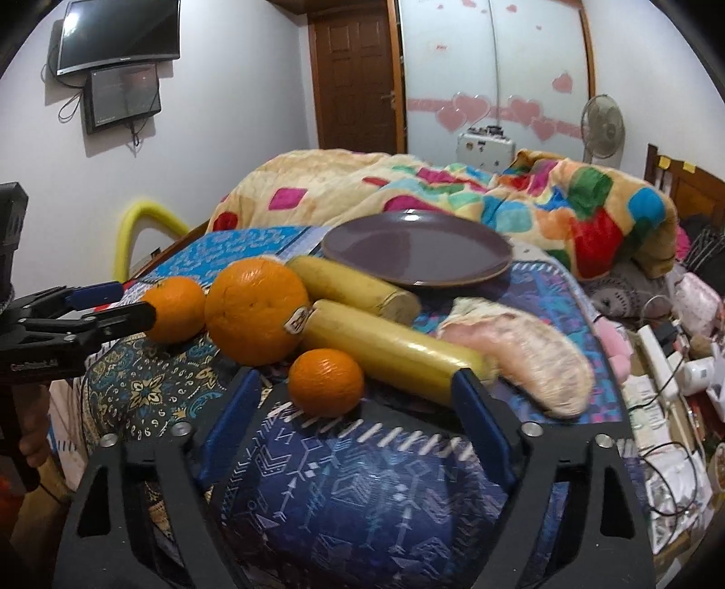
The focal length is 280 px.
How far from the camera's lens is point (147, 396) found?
0.145 m

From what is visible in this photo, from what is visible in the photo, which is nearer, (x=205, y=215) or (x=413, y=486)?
(x=413, y=486)

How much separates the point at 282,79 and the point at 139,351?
2.644m

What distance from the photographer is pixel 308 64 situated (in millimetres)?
2032

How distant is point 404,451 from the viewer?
11.8 centimetres

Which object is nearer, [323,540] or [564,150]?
[323,540]

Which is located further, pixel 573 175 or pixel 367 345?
pixel 573 175

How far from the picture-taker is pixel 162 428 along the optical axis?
125mm

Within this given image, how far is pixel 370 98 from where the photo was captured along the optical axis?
2.149 m

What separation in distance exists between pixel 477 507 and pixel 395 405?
7.1 centimetres

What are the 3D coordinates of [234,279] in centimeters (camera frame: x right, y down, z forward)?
(-6.8, -1.2, 14.9)

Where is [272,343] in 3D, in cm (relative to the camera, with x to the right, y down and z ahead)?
(-4.6, 2.4, 15.2)

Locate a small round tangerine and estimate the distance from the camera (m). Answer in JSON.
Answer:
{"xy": [326, 382], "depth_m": 0.123}

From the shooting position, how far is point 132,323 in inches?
5.13

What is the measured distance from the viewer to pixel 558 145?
1404mm

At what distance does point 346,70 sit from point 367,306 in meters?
2.880

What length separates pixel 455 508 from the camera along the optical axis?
0.091 meters

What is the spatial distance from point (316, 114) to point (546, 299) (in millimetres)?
2909

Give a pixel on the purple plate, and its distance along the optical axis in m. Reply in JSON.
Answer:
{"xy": [417, 255], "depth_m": 0.278}
